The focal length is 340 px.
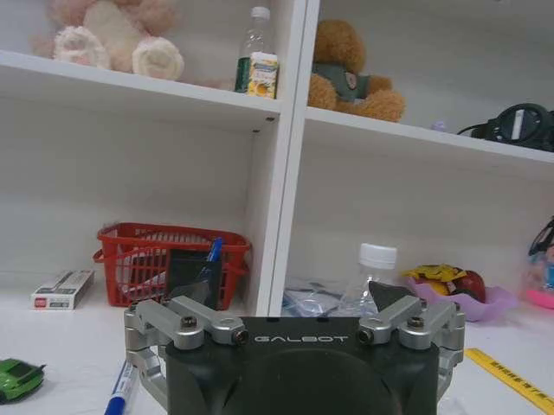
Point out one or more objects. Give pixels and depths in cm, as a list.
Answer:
- brown teddy bear (357, 79): 67.4 cm

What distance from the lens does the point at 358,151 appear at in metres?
0.749

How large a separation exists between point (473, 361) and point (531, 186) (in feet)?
2.051

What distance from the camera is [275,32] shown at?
581 mm

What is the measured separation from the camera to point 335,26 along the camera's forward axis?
64.7 cm

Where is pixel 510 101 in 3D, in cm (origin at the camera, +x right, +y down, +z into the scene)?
(60.4, -27.8, 85.4)

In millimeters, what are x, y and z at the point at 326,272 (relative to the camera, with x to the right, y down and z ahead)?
(124, 145, 784)

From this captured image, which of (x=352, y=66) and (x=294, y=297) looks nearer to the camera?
(x=294, y=297)

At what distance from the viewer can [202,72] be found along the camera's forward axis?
68.5cm

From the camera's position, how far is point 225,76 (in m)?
0.694

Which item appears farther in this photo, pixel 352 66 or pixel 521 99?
pixel 521 99

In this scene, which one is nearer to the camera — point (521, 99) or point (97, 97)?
point (97, 97)

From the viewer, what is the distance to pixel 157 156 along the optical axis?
2.220 feet

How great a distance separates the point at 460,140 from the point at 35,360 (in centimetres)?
66.6

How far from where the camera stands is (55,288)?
20.61 inches

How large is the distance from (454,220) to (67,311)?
846 millimetres

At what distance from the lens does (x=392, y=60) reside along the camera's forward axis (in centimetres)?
77.4

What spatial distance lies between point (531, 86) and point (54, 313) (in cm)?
115.3
